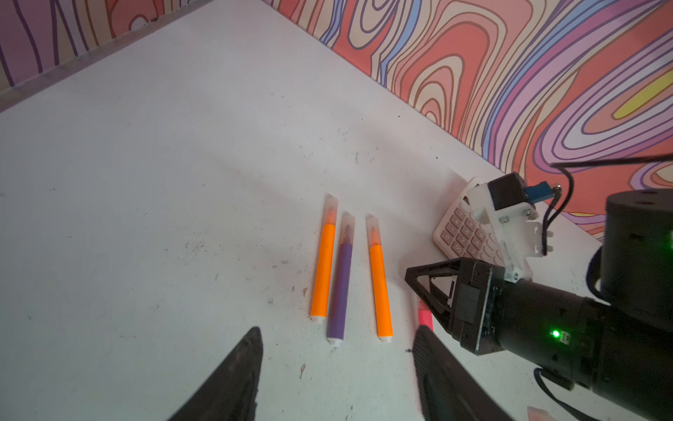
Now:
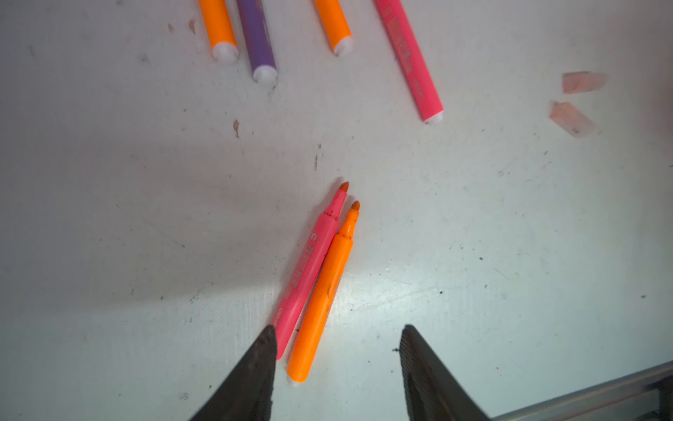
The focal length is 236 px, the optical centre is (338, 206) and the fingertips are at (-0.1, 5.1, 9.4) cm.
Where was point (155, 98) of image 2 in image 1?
[263, 330]
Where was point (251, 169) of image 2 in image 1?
[298, 411]
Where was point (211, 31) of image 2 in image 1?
[315, 305]
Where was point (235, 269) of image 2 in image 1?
out of view
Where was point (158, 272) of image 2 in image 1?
out of view
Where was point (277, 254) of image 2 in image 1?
out of view
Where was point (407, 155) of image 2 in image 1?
out of view
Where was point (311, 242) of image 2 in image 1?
out of view
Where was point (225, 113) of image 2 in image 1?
[300, 356]
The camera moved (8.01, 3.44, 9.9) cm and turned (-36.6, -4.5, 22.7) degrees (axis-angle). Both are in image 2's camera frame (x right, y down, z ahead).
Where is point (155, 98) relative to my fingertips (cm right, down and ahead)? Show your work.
Same point in image 1: (263, 330)
Lens distortion: small
Without the rotation = (263, 330) rotated by (36.6, 4.5, -22.7) degrees = (309, 185)
Shift in x = 309 - 155 = 154 px
Pixels from centre = 309 - 338 = -29 px
Depth = (focal length × move right - pixels from centre × move ahead) / shift = (236 × 8.01 - (-29) × 9.9) / 154 = (1890.36 - (-287.1)) / 154 = 2177.46 / 154 = 14.1 cm
Right of the camera ≈ -11.0 cm
Down from the camera ≈ -6.1 cm
From the fingertips = (right, down, depth) - fingertips = (-11.0, -6.1, 14.1) - (-0.1, 5.1, 9.4) = (-10.9, -11.2, 4.7) cm
Would the fingertips close on that exact spot? no
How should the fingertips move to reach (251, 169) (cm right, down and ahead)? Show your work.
Same point in image 1: (298, 411)
Lens distortion: small
Without the rotation = (298, 411) rotated by (36.6, 4.5, -22.7) degrees = (361, 223)
Shift in x = 361 - 251 = 110 px
Pixels from centre = 361 - 338 = 23 px
Depth = (focal length × move right - pixels from centre × move ahead) / shift = (236 × 8.01 - 23 × 9.9) / 110 = (1890.36 - 227.7) / 110 = 1662.66 / 110 = 15.1 cm
Right of the camera ≈ -5.6 cm
Down from the camera ≈ -2.2 cm
From the fingertips = (right, down, depth) - fingertips = (-5.6, -2.2, 15.1) - (-0.1, 5.1, 9.4) = (-5.5, -7.3, 5.7) cm
Would the fingertips close on that exact spot? no
